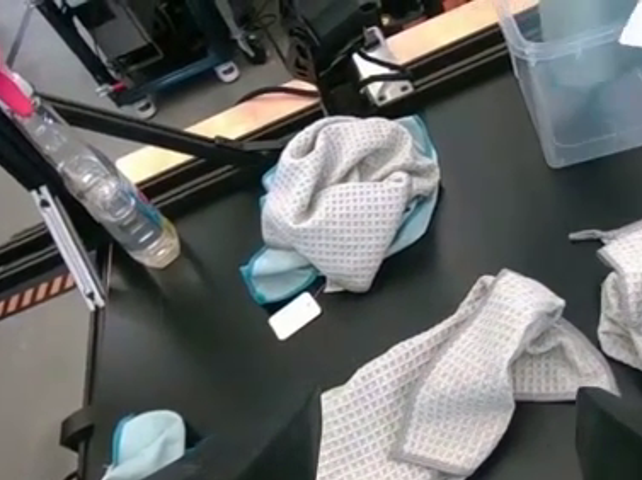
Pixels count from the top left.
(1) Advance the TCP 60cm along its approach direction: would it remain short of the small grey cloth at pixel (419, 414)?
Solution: Nope.
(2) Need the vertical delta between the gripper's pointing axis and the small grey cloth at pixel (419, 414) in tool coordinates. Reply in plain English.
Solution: Nudge it 16.4cm down.
